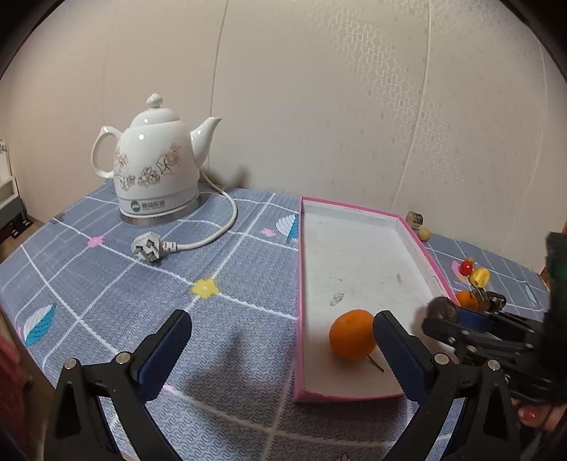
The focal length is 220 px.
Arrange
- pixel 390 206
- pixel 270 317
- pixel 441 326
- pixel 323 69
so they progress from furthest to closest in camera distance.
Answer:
pixel 390 206
pixel 323 69
pixel 270 317
pixel 441 326

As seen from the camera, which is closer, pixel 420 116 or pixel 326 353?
pixel 326 353

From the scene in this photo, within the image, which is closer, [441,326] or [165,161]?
[441,326]

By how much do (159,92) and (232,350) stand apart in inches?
20.62

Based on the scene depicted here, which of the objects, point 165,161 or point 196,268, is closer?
point 196,268

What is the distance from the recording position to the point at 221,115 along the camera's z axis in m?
0.364

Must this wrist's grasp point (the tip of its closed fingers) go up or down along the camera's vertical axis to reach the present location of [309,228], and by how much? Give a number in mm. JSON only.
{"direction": "up", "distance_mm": 64}

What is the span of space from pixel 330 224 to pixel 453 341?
259 mm

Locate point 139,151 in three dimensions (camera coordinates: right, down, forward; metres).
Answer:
(-0.195, -0.131, 0.231)

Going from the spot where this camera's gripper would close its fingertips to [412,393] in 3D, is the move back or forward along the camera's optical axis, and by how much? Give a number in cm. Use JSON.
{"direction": "back", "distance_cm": 7.3}

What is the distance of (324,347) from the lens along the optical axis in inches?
6.69

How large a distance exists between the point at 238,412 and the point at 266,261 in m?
0.170

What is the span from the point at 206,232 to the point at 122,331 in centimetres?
17.3

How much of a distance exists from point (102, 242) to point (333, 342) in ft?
1.062

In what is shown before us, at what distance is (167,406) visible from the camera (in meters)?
0.109

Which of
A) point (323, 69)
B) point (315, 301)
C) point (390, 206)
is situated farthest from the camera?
point (390, 206)

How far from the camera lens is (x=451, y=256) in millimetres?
328

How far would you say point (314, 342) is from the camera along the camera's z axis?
174mm

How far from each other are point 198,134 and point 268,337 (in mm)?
298

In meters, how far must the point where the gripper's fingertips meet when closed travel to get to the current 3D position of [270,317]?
0.070

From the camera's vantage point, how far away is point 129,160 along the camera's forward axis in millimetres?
231

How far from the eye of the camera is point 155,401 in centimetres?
10.9

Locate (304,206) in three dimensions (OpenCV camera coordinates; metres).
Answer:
(0.039, -0.069, 0.361)

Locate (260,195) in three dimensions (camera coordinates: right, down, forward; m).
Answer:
(-0.039, -0.098, 0.406)

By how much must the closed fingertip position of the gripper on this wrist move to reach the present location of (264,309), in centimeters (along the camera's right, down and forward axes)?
(-1.6, 2.4, 7.0)

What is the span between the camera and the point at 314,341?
17.4 centimetres

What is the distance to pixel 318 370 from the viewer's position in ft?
0.498
